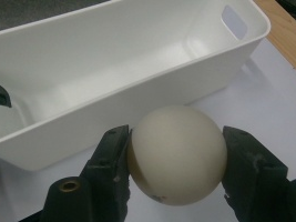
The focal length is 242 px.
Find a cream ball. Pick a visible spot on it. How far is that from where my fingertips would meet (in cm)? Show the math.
Where the fingertips would meet: pixel (170, 147), depth ≈ 11.2 cm
Cream ball: pixel (175, 154), depth ≈ 8.4 cm
Forward = object depth − fingertip depth = 8.4 − 11.2 = -2.8 cm
Right of the fingertips ≈ 0.0 cm
Down from the fingertips ≈ 0.1 cm
Total distance = √(forward² + right² + down²) = √((-2.8)² + 0.0² + 0.1²) = 2.8 cm
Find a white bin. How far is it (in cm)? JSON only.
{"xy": [83, 71], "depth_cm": 28.5}
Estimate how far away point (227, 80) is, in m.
0.282
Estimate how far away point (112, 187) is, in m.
0.075
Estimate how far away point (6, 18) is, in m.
1.226
